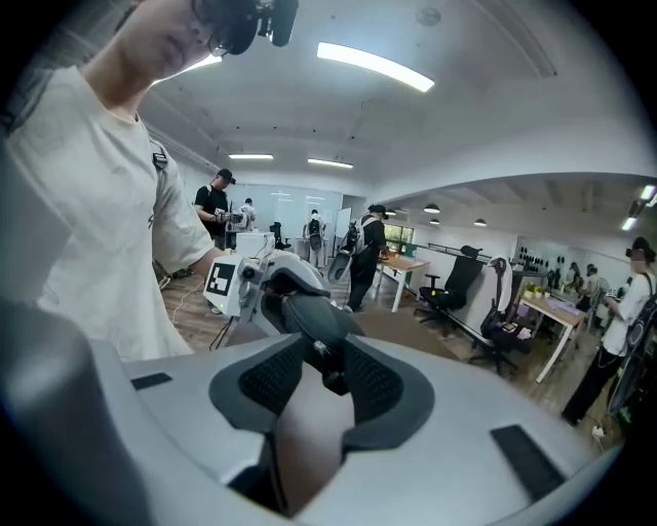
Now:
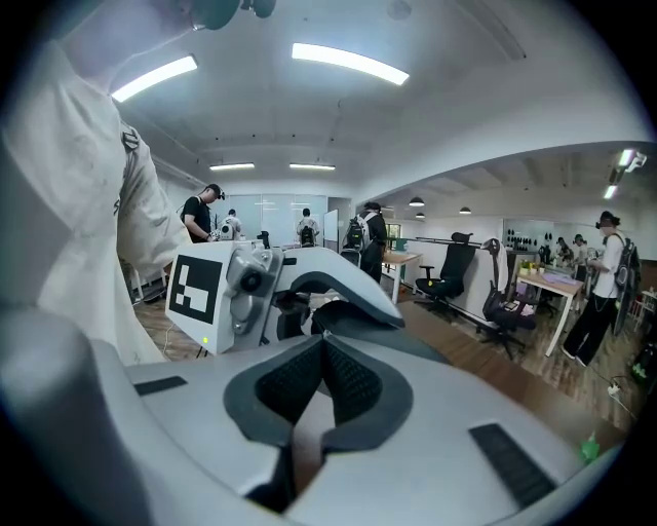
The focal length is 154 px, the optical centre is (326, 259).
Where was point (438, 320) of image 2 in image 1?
[432, 331]
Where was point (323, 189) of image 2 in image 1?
[340, 186]
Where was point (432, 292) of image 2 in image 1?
[434, 302]
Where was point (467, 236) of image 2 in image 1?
[476, 251]
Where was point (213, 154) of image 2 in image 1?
[233, 143]
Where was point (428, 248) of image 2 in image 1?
[436, 257]
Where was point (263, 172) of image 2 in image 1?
[281, 164]
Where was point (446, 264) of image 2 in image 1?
[451, 276]
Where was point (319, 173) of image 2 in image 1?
[337, 170]
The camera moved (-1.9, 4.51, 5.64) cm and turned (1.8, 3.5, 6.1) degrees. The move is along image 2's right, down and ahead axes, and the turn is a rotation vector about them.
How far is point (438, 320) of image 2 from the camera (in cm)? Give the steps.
Match in image 1: (432, 331)
Lens distortion: too large to triangulate
Depth by eye ≈ 54.6 cm
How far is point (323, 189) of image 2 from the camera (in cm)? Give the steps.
Match in image 1: (340, 186)
Lens distortion: small
Corrected for the turn = (340, 186) rotated by (-1.8, -3.5, -6.1) degrees = (323, 191)
Shift in y = 191 - 189 = 2 px, too small to triangulate
Depth by eye ≈ 501.8 cm
